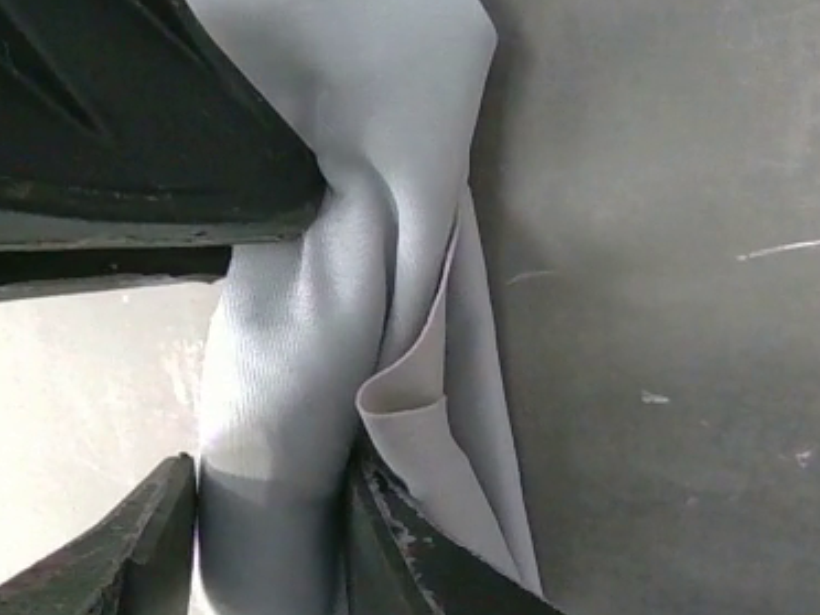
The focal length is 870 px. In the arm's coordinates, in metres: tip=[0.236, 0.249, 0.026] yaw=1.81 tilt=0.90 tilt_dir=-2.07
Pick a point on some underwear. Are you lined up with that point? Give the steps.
Underwear: at (338, 84)
Where the gripper would land, going straight down: (271, 472)
Gap right in the image ~ 0.009 m
Gap up in the image ~ 0.064 m
Image right, in the arm's axes = (cos(yaw), sin(yaw)) = (cos(1.81), sin(1.81)) = (-0.237, 0.972)
Image up, in the arm's axes = (-sin(yaw), cos(yaw)) = (-0.972, -0.237)
Move = gap right * image right + gap up * image up = 0.009 * (-0.237, 0.972) + 0.064 * (-0.972, -0.237) = (-0.064, -0.006) m
Goal = tip + move = (0.236, 0.249) + (-0.064, -0.006) = (0.172, 0.243) m
Distance to move = sqrt((-0.064)**2 + (-0.006)**2) = 0.064 m
Lined up (within 0.02 m)? 0.064 >= 0.02, so no
